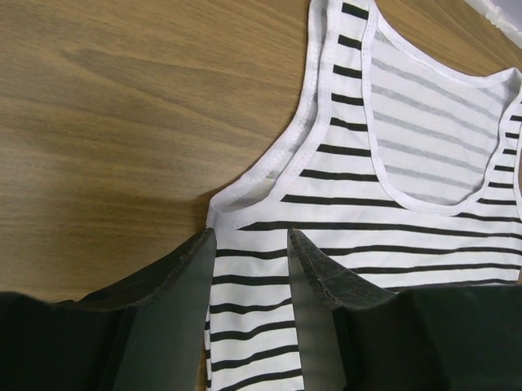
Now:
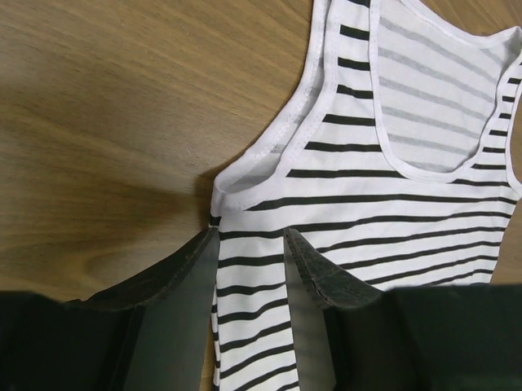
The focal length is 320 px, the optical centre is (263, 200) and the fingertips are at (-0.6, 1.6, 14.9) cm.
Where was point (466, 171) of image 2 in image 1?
[471, 205]
